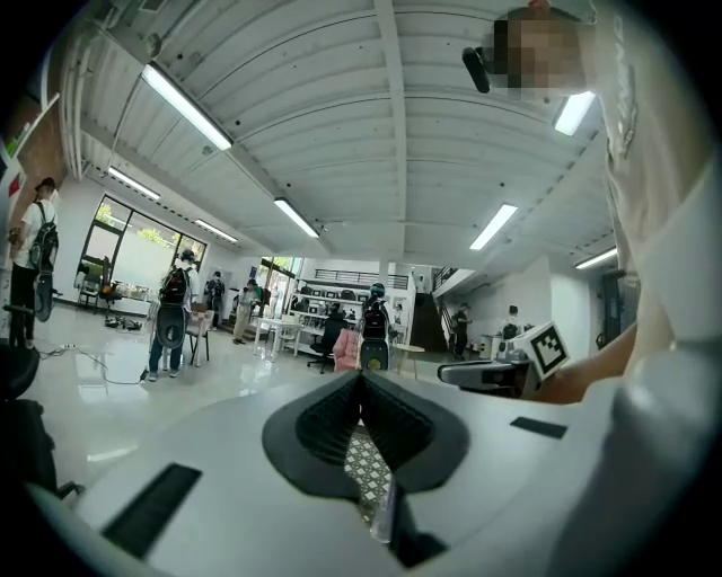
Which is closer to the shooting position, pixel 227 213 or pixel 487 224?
pixel 487 224

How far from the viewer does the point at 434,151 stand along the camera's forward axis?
146.1cm

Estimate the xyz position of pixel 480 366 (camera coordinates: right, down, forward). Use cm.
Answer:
(15.9, 10.6, 18.9)

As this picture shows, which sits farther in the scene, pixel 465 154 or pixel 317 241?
pixel 317 241

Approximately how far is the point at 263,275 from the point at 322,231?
2.953 m

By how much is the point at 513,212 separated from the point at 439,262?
240.6 cm

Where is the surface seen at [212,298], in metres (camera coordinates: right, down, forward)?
(-4.066, 0.272, 3.790)

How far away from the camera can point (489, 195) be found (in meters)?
1.833

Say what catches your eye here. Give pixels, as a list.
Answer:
- thin clear strip (384, 513)

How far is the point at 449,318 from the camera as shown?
4.805 meters

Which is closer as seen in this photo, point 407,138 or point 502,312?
point 407,138

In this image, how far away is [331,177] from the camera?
2.079m

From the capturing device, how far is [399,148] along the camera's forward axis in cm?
134.2

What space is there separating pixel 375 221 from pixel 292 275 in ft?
10.732

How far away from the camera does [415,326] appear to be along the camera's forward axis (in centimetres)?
547.7

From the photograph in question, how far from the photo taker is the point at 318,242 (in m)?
3.800

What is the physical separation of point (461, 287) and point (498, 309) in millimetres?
1214

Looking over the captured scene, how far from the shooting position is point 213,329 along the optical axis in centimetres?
389.3
